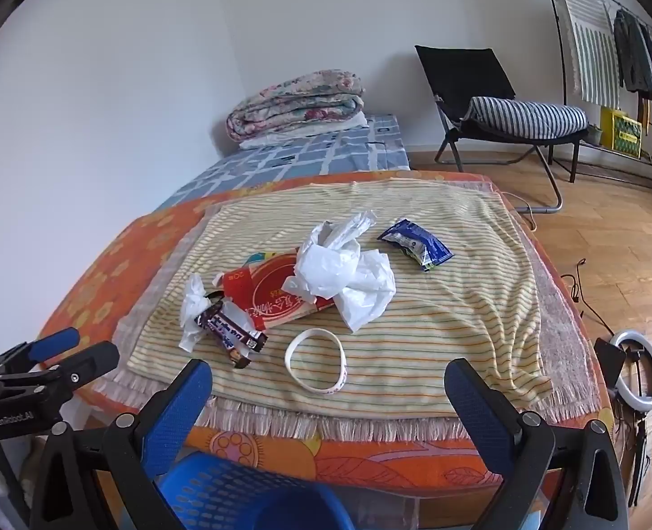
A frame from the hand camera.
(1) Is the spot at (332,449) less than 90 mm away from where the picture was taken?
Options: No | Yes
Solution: No
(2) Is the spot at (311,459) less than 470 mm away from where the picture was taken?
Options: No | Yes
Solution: Yes
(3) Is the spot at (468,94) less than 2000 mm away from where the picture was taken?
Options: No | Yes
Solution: Yes
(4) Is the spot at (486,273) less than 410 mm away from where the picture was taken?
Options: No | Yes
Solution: Yes
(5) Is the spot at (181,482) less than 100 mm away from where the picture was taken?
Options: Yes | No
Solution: No
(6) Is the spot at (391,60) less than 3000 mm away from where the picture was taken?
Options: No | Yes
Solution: Yes
